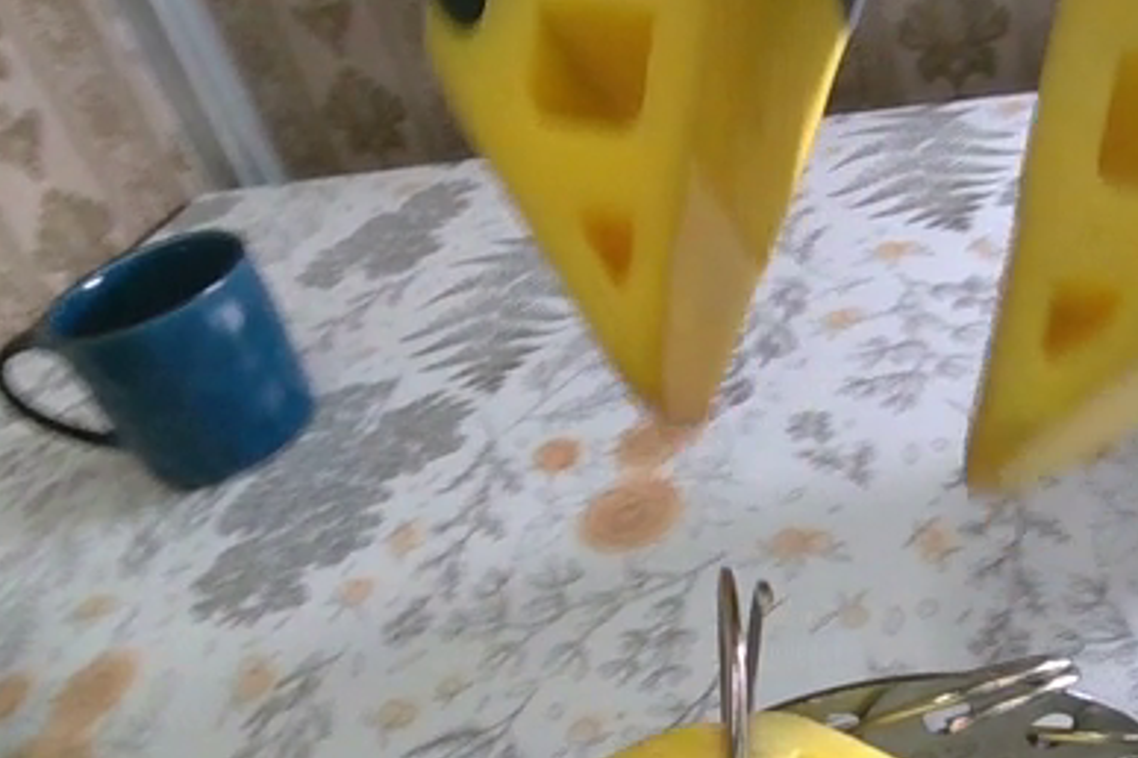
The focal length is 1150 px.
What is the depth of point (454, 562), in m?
0.423
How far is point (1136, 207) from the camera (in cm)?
8.1
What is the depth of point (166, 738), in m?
0.380
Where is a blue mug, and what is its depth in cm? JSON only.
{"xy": [174, 342], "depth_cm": 46.1}
